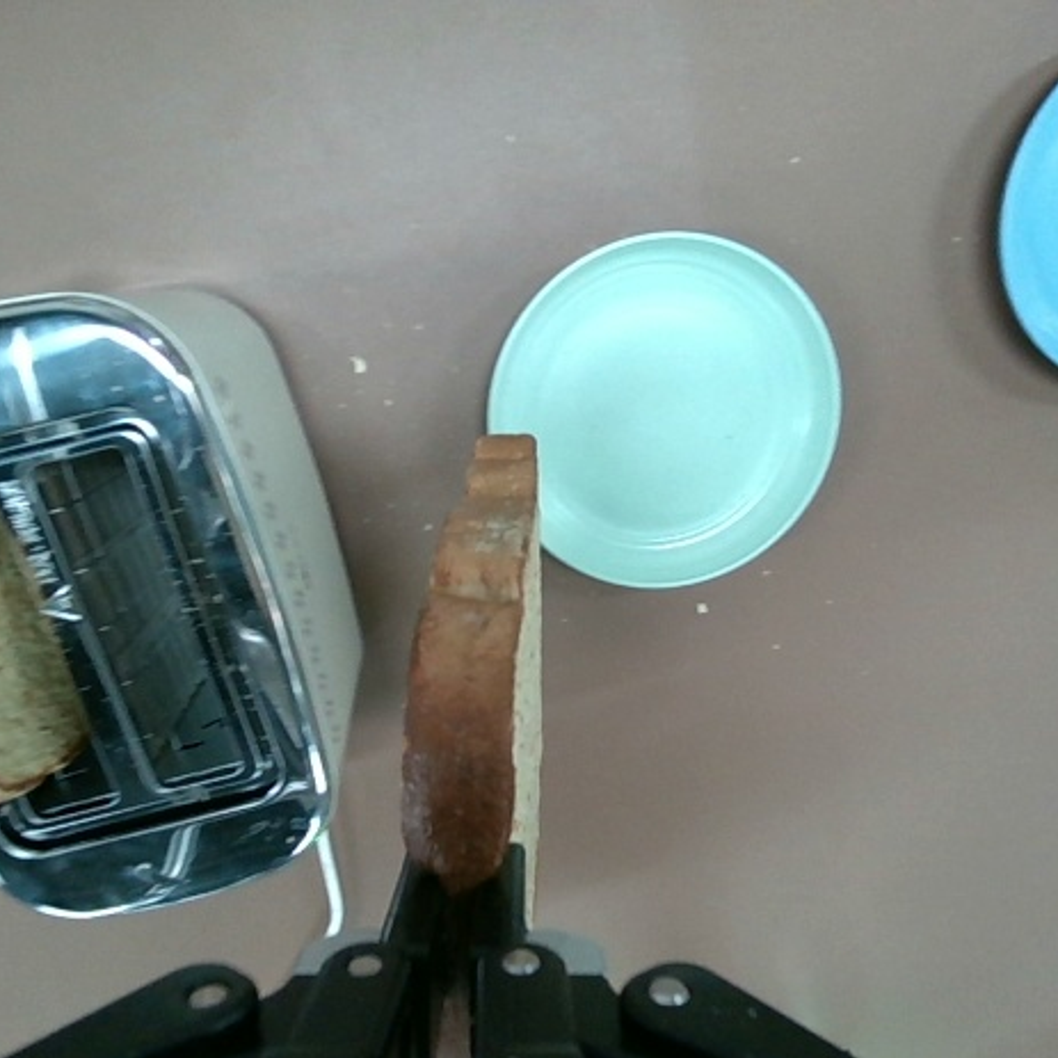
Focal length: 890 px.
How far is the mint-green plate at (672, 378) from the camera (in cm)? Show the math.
Physical size: about 19.7 cm
Opposite edges: (598, 252), (744, 562)
Apparent size = sqrt((744 - 598)^2 + (562 - 252)^2) = 343 px
Depth = focal length * physical size / apparent size = 890 * 19.7 / 343 = 51.1 cm
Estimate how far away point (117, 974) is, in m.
0.60
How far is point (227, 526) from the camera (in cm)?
32.8
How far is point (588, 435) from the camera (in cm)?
50.8
